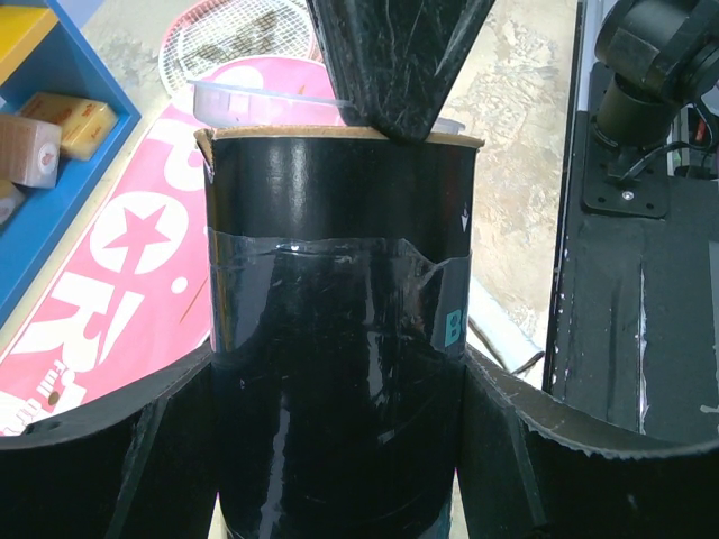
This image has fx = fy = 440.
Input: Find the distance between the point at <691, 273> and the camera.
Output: roughly 353 millimeters
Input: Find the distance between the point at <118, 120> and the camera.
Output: roughly 522 millimeters
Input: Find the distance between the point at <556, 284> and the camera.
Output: roughly 372 millimeters
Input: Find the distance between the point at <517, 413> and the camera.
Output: roughly 85 millimeters
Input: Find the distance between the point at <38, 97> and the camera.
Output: roughly 515 millimeters
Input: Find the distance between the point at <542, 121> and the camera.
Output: roughly 460 millimeters
